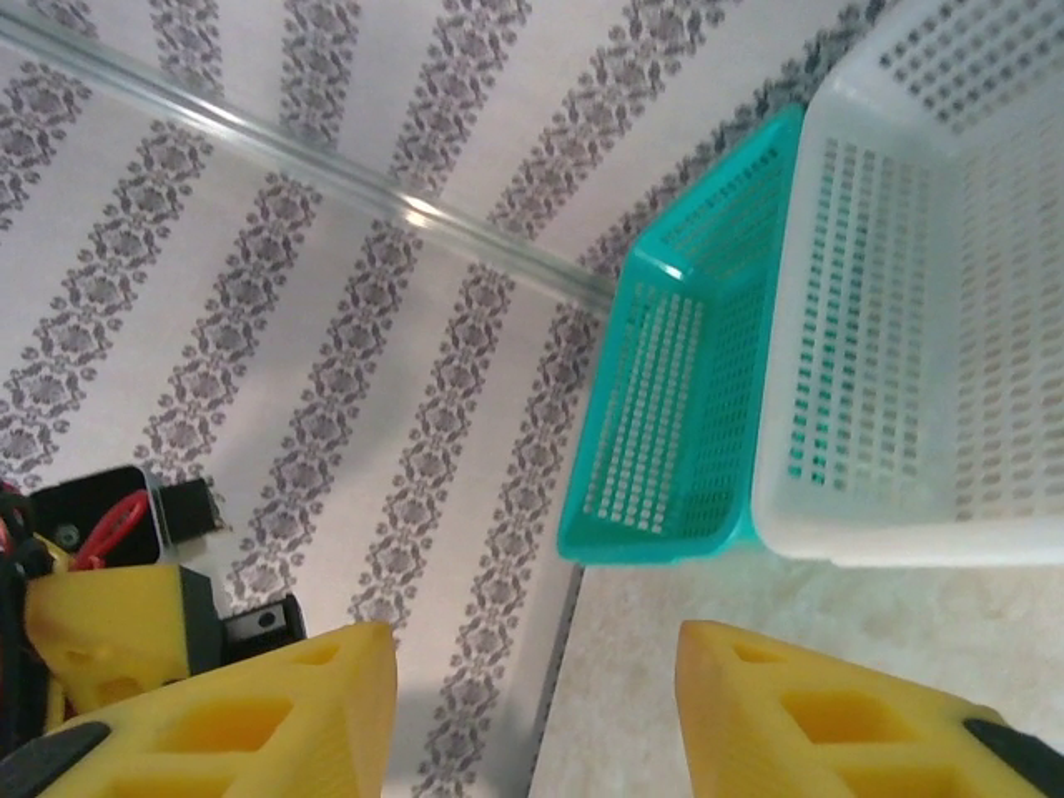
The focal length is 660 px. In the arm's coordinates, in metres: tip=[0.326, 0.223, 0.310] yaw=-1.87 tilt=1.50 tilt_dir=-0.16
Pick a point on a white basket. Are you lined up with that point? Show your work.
White basket: at (910, 448)
Going straight down, the gripper lands: right of the image
Gap right in the image ≈ -0.039 m
Gap up in the image ≈ 0.242 m
Image right, in the arm's axes = (cos(yaw), sin(yaw)) = (cos(-1.87), sin(-1.87)) = (-0.295, -0.956)
Image up, in the arm's axes = (-sin(yaw), cos(yaw)) = (0.956, -0.295)
Move = gap right * image right + gap up * image up = -0.039 * (-0.295, -0.956) + 0.242 * (0.956, -0.295) = (0.243, -0.034) m
New position = tip + move = (0.326, 0.223) + (0.243, -0.034) = (0.569, 0.189) m
Distance to move = sqrt(0.243^2 + (-0.034)^2) = 0.245 m
Lined up (within 0.02 m)? 0.245 >= 0.02, so no
